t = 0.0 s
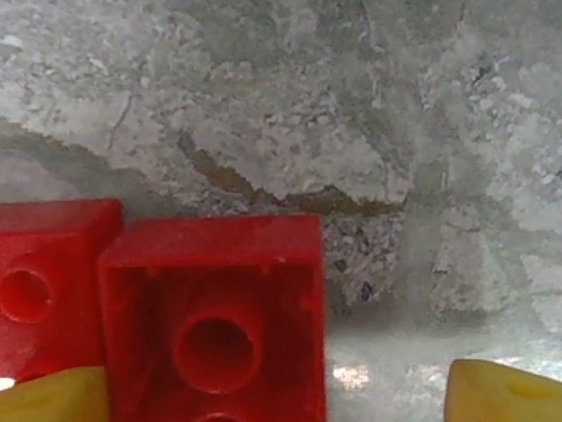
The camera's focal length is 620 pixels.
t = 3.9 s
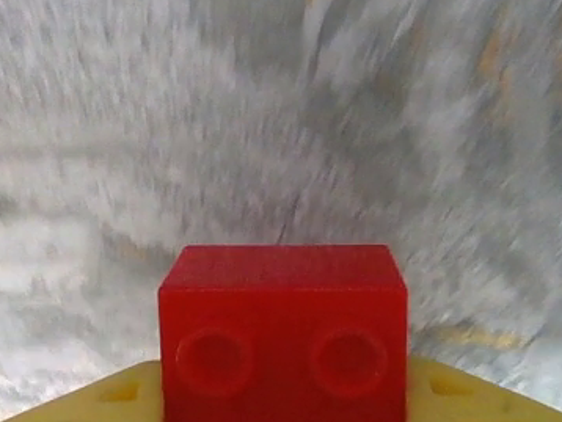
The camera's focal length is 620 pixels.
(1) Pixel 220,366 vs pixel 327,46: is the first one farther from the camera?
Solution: no
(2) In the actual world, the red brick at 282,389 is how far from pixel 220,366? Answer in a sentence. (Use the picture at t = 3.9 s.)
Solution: I'd say 8 mm.
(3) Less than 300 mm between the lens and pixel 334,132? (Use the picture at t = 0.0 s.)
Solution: yes
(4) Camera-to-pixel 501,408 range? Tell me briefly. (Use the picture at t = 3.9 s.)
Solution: Somewhere near 77 mm.
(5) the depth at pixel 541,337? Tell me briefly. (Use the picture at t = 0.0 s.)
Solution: Roughly 112 mm from the viewpoint.
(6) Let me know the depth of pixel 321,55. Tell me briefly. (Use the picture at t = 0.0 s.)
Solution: Somewhere near 100 mm.
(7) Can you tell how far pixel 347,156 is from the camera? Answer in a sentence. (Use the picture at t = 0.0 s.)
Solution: It's about 104 mm away.
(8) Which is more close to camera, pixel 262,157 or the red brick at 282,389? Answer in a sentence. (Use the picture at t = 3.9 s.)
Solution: The closer one is the red brick at 282,389.
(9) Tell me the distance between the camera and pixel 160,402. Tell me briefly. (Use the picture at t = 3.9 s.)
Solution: Somewhere near 81 mm.
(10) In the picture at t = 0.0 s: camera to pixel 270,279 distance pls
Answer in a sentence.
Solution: I'd estimate 94 mm.
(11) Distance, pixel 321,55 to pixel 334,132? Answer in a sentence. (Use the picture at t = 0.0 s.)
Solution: That's roughly 13 mm.
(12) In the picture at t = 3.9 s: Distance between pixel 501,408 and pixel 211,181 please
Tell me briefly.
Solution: Just about 60 mm.
